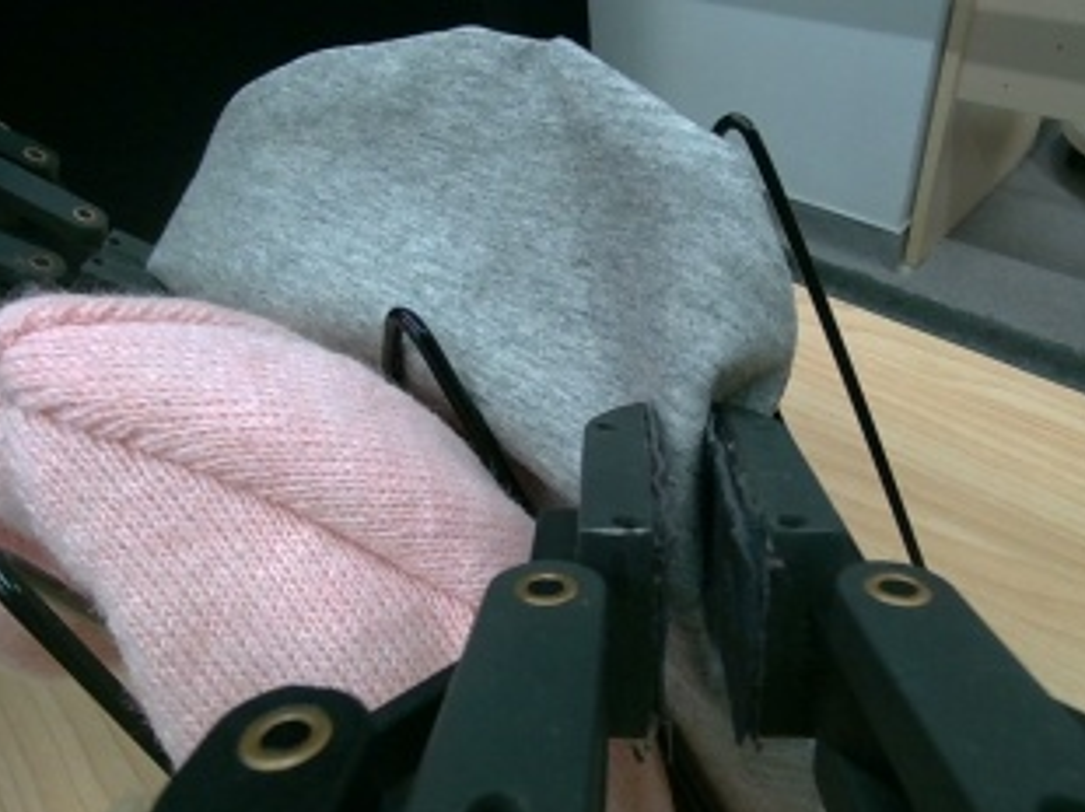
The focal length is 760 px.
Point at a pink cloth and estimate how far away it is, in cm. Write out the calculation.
Position in the image: (148, 446)
Edge pixels: (112, 631), (286, 335)
Span in the image = √((286 - 112)² + (631 - 335)²) = 343 px
True span ≈ 4.3 cm
Depth = focal length · true span / span in the image = 760 · 4.3 / 343 = 9.5 cm
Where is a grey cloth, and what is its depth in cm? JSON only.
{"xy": [449, 176], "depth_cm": 15.1}
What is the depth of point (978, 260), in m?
1.420
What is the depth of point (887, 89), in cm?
126.0
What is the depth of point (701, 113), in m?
1.546
